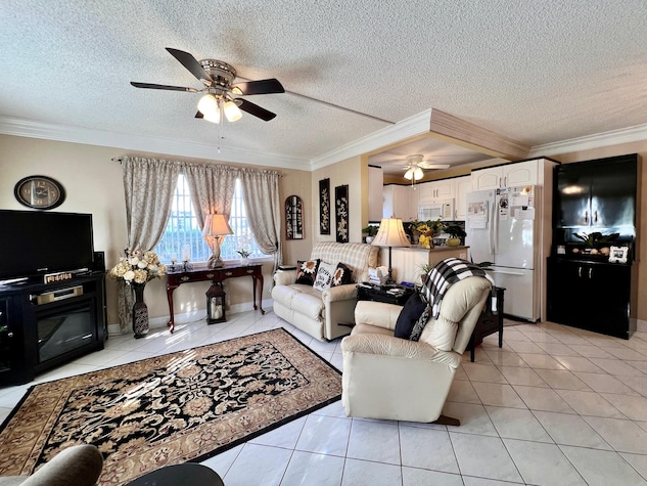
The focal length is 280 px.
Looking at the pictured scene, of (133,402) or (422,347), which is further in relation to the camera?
(133,402)

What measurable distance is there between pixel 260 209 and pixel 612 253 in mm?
4664

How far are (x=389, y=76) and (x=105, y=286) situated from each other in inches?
155

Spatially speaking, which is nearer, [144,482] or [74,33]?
[144,482]

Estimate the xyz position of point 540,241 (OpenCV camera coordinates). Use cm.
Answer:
(292, -1, 371)

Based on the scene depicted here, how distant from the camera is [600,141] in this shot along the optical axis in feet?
11.6

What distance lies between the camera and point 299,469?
152 cm

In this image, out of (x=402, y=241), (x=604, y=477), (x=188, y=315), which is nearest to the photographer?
(x=604, y=477)

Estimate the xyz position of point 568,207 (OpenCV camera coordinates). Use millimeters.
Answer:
(3269, -476, 3668)

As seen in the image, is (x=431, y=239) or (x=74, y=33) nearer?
(x=74, y=33)

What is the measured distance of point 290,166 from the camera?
4.69m

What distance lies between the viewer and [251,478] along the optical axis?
57.6 inches

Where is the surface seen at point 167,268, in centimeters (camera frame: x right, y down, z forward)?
(-211, 35, 372)

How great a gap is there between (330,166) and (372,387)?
3.51m

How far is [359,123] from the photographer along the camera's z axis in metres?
3.14

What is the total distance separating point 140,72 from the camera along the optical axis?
2.09 metres

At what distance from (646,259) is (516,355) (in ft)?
7.38

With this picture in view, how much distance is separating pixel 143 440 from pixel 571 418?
2.81 meters

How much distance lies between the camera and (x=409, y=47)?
1.82 meters

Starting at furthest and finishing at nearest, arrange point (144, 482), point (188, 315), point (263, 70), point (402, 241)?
point (188, 315)
point (402, 241)
point (263, 70)
point (144, 482)

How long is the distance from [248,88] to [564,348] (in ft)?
12.9

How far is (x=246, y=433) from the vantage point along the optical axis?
1.78m

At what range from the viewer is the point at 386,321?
90.8 inches
